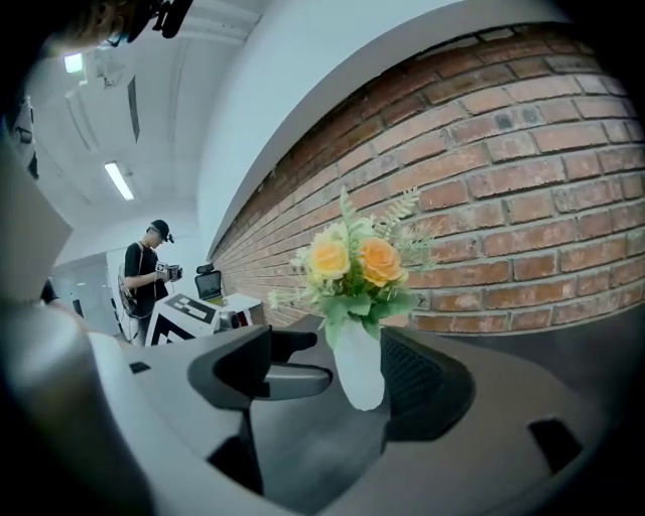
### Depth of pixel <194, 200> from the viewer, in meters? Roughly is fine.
I'd say 3.12 m.

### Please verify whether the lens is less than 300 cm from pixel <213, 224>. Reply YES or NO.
YES

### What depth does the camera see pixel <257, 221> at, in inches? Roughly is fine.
I'd estimate 35 in.

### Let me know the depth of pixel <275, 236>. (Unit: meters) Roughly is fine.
Around 0.76 m.

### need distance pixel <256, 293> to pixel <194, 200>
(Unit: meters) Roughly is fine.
Around 3.82 m, point to point.

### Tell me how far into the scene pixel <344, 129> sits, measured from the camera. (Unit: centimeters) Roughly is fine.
38 cm.

